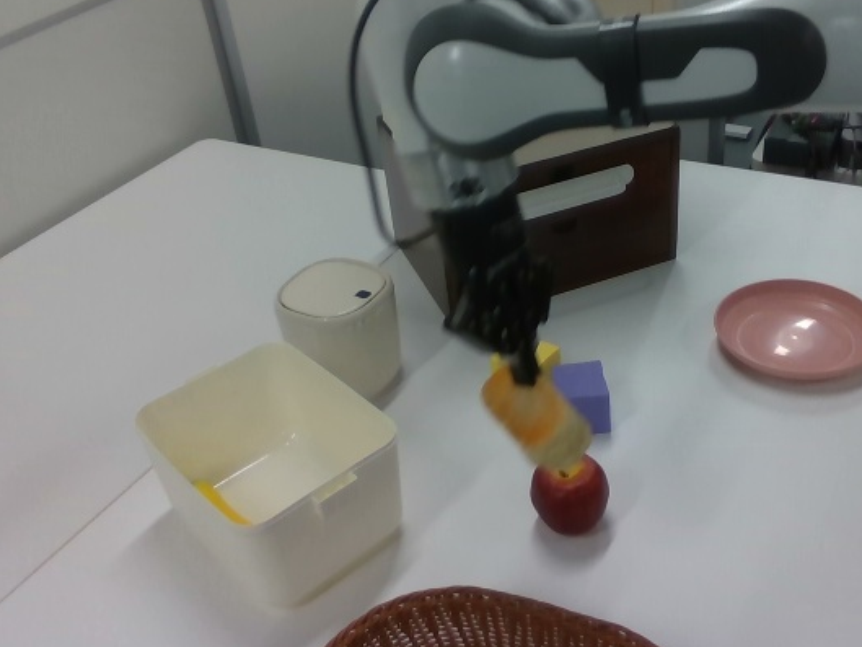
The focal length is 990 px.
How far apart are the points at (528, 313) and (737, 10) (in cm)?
34.2
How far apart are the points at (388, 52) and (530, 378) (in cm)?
30.2
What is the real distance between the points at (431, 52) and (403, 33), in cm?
10.7
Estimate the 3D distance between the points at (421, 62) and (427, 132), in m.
0.049
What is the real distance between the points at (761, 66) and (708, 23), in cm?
3.9
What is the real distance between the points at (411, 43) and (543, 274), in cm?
28.2
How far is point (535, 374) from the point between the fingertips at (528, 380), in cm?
1.0
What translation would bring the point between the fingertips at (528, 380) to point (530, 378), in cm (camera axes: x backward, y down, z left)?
1.4, -0.3, -0.1
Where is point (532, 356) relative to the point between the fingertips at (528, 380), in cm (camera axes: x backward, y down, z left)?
1.4, -2.3, -0.2
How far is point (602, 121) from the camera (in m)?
0.609
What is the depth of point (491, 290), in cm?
80.8
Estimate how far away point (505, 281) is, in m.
0.809
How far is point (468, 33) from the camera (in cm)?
61.0
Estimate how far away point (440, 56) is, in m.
0.614
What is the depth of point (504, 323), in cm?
82.3
